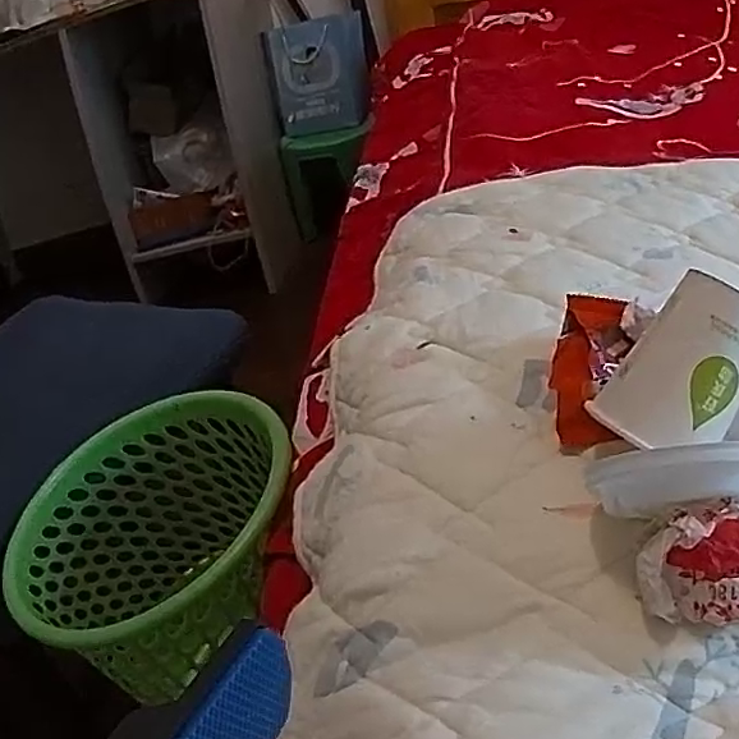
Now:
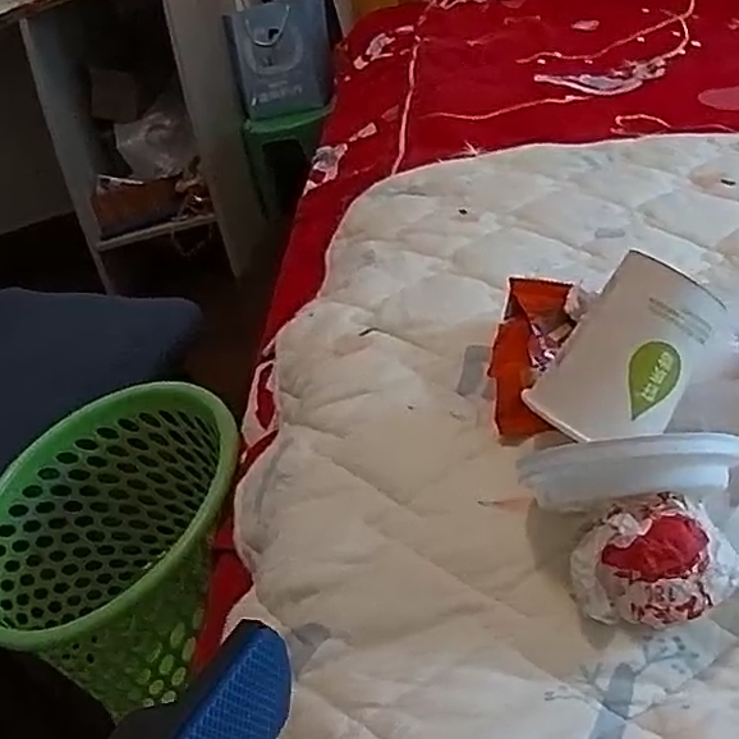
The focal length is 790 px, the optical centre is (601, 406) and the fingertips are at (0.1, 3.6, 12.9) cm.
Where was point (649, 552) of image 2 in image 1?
[714, 553]
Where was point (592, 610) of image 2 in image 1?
[657, 609]
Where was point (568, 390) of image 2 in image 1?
[630, 402]
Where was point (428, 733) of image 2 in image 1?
[501, 726]
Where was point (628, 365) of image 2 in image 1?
[689, 378]
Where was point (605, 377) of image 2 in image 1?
[667, 390]
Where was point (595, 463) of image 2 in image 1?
[660, 469]
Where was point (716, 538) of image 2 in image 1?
out of view
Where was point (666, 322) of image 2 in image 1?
[726, 338]
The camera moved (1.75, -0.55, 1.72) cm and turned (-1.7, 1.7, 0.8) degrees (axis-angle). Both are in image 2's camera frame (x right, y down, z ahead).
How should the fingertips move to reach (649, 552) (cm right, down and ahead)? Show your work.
In image 1: (714, 553)
Lens distortion: small
With the camera's turn undone = (714, 553) rotated by (1.7, -1.7, -0.8) degrees = (692, 527)
Parallax in x = 692 - 649 = 43 px
Pixels from centre = 692 - 601 = 91 px
Depth = (focal length × move right - pixels from centre × move ahead) / parallax = (790 × 1.75 - 91 × 1.72) / 43 = (1382.5 - 156.52) / 43 = 1225.98 / 43 = 28.5 cm
Right of the camera = (x - centre x) × depth / focal length = (649 - 601) × 28.5 / 790 = 1.7 cm
Down from the camera = (y - centre y) × depth / focal length = (552 - 406) × 28.5 / 790 = 5.3 cm
From the fingertips = (right, down, depth) - fingertips = (1.7, 5.3, 28.5) - (0.1, 3.6, 12.9) = (1.6, 1.7, 15.6) cm
Between the fingers? no
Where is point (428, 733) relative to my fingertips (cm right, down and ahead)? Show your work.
In image 1: (501, 726)
Lens distortion: too large to triangulate
Estimated depth ≈ 25.5 cm
Right of the camera ≈ -6.0 cm
Down from the camera ≈ 11.4 cm
From the fingertips = (right, down, depth) - fingertips = (-6.0, 11.4, 25.5) - (0.1, 3.6, 12.9) = (-6.1, 7.8, 12.6) cm
Between the fingers? no
